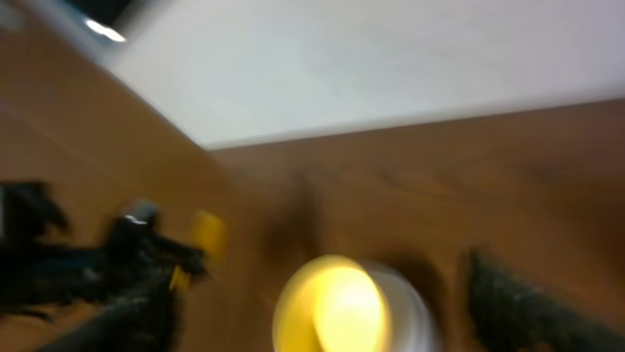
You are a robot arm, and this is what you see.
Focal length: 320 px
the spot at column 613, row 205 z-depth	11 inches.
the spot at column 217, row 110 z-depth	31 inches.
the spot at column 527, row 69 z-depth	14 inches.
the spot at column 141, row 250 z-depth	13 inches.
